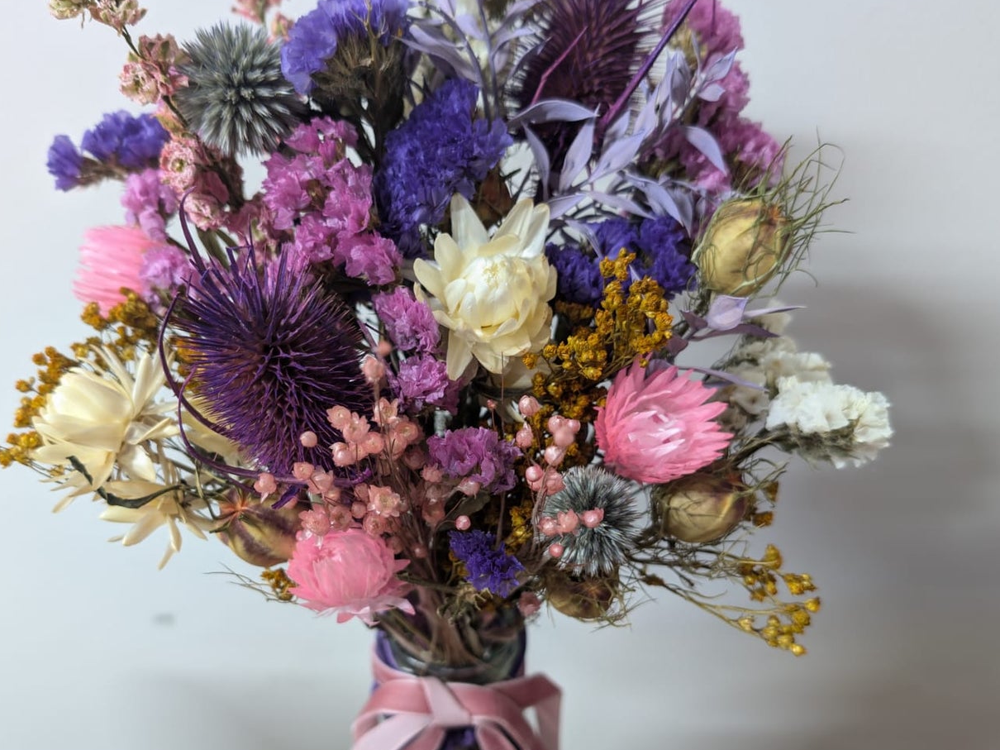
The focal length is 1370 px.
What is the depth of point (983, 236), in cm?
45.0
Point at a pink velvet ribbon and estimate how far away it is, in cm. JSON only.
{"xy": [421, 738], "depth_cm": 41.1}
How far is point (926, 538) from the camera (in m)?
0.499
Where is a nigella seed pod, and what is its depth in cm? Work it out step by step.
Pixel: (743, 247)
Opposite edges: (708, 289), (778, 204)
Apparent size = sqrt((778 - 708)^2 + (289 - 204)^2) = 110 px
Actual size ≈ 2.5 cm
Distance = focal length * actual size / apparent size = 1370 * 2.5 / 110 = 31.1 cm
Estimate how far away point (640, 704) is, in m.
0.535
